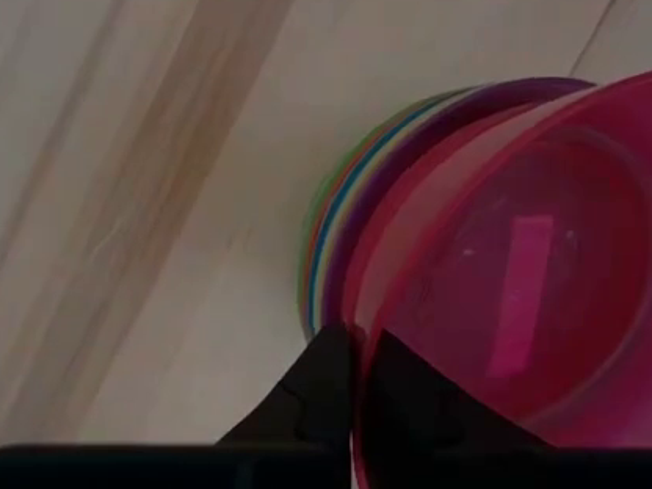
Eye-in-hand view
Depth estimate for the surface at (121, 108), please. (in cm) 16.5
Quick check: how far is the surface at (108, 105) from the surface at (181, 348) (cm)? 8.8
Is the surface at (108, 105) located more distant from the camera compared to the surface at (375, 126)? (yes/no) no
